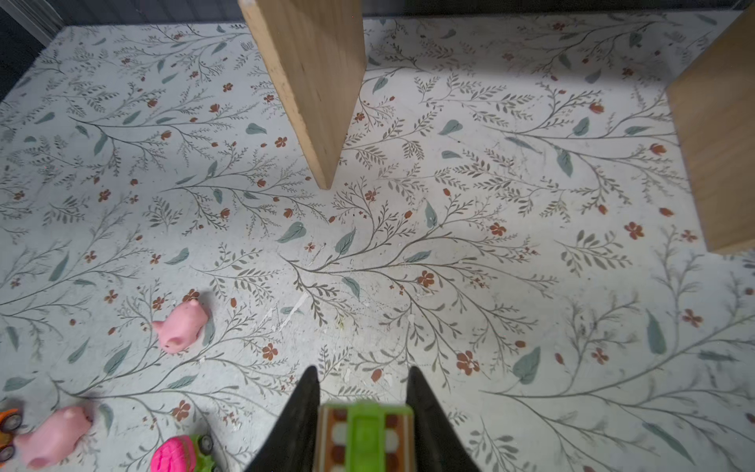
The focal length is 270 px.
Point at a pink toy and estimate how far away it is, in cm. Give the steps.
Pixel: (179, 330)
Edges: (171, 312), (192, 342)
Span in the image = sqrt((192 - 171)^2 + (342 - 312)^2) = 37 px
Physical span ≈ 3.3 cm
Distance from the camera = focal length * physical span / span in the image = 270 * 3.3 / 37 = 24.1 cm
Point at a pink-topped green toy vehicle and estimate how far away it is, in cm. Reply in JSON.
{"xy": [182, 454], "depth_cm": 19.9}
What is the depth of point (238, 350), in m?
0.253
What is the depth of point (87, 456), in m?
0.231
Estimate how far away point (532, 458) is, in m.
0.202
